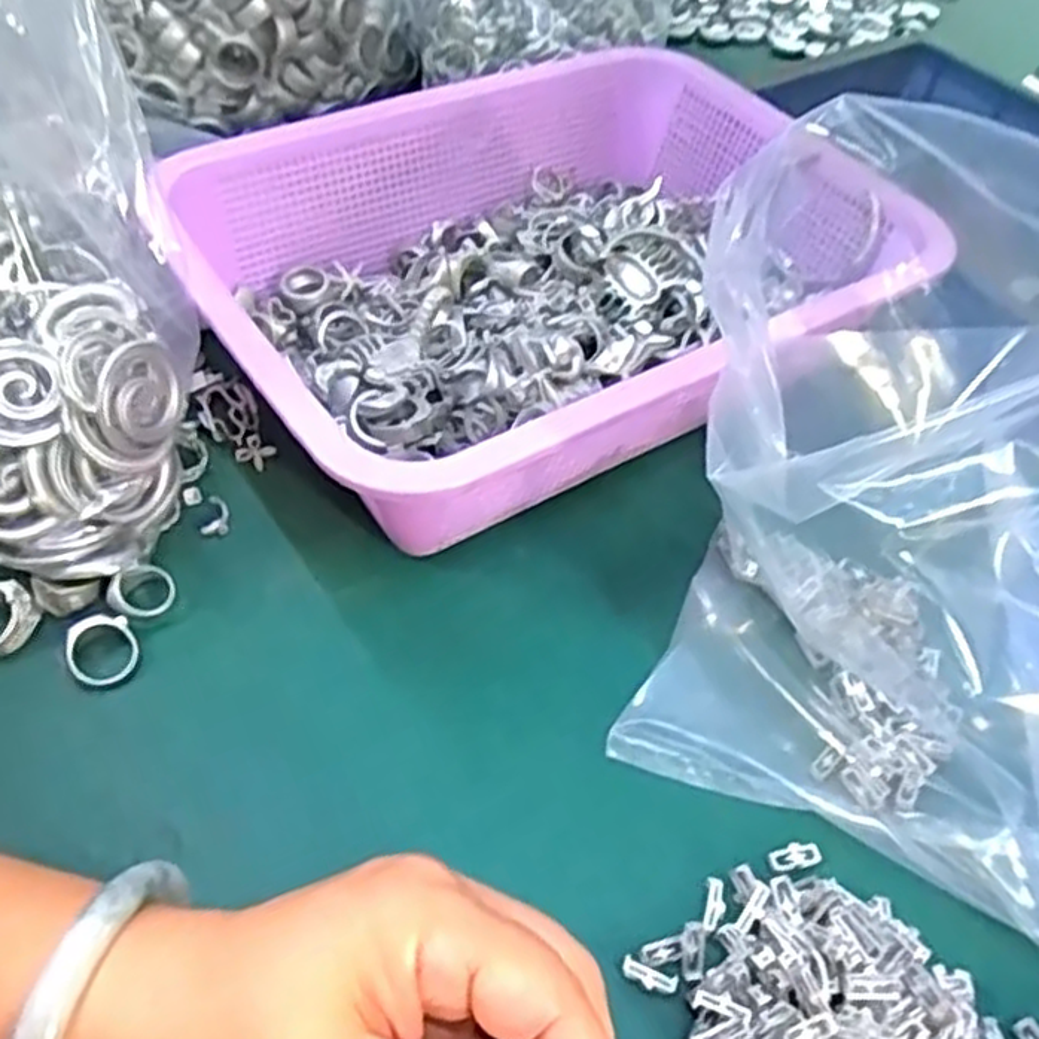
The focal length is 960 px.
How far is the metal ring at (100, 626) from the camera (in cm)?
33.9
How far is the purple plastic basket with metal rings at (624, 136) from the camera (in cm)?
43.2
